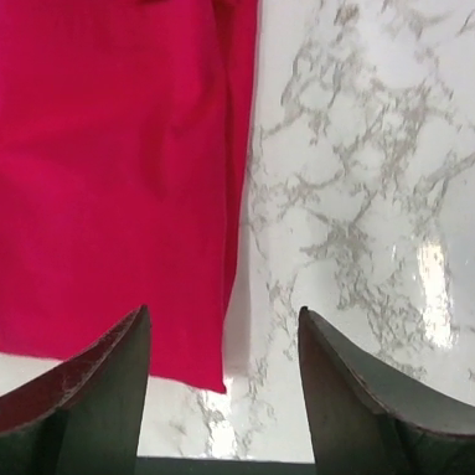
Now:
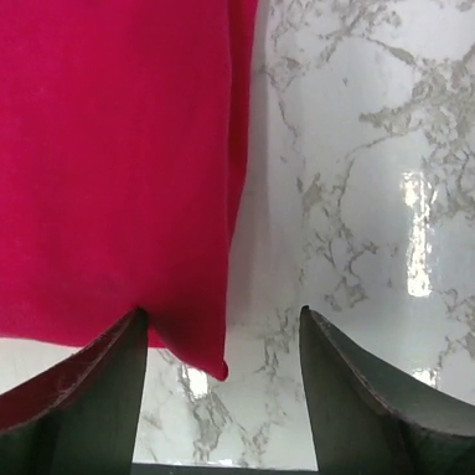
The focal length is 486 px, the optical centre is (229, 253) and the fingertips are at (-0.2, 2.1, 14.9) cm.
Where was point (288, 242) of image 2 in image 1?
[261, 319]
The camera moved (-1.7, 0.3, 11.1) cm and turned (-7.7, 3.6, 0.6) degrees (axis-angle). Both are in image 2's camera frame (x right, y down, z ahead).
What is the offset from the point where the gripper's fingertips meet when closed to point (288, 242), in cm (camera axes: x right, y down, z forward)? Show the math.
In image 1: (261, 319)
Lens distortion: small
With the camera's turn undone = (261, 319) rotated by (7.7, -3.6, -0.6) degrees = (231, 253)
Shift in x = 231 - 288 = -57 px
Pixels from centre = 231 - 229 = 2 px
Depth = (focal length × move right - pixels from centre × move ahead) / shift = (486 × (-1.7) - 2 × 11.1) / (-57) = (-826.2 - 22.2) / (-57) = -848.4 / (-57) = 14.9 cm
Right of the camera = (x - centre x) × depth / focal length = (288 - 229) × 14.9 / 486 = 1.8 cm
Down from the camera = (y - centre y) × depth / focal length = (242 - 253) × 14.9 / 486 = -0.3 cm
From the fingertips = (right, down, depth) - fingertips = (1.8, -0.3, 14.9) - (-0.2, 2.1, 14.9) = (2.0, -2.4, 0.0) cm
Between the fingers? no
